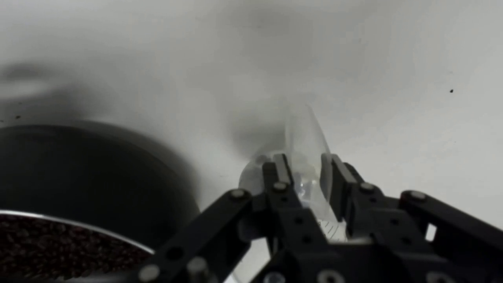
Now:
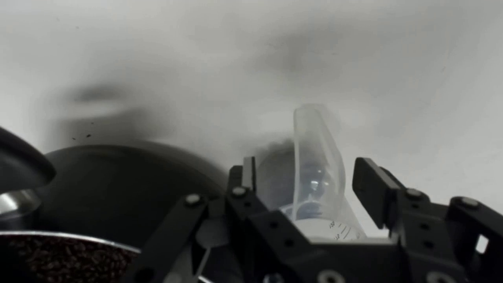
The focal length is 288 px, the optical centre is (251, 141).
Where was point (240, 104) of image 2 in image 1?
[180, 81]
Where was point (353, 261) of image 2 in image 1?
on the gripper
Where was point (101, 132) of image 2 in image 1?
[33, 113]
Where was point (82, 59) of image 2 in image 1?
[1, 34]
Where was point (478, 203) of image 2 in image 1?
on the gripper
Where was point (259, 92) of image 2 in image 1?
[198, 69]
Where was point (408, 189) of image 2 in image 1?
on the gripper
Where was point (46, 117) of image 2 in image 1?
out of view
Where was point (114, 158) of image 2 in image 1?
[46, 139]
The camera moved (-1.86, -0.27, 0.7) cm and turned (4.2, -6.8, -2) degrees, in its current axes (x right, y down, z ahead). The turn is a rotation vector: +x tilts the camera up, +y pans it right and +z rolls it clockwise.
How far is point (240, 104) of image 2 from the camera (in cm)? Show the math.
In image 1: (180, 81)
Lens distortion: small
Without the rotation = (180, 81) rotated by (-4.2, 6.8, 2) degrees = (218, 102)
Disparity in x = 218 - 240 = -22 px
Pixels from centre = 218 - 251 = -33 px
Depth = (focal length * move right - pixels from centre * move ahead) / disparity = (288 * (-1.86) - (-33) * 0.7) / (-22) = (-535.68 - (-23.1)) / (-22) = -512.58 / (-22) = 23.3 cm
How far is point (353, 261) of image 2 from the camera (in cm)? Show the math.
In image 1: it moves with the camera, so can't triangulate
Depth by eye: about 8.8 cm
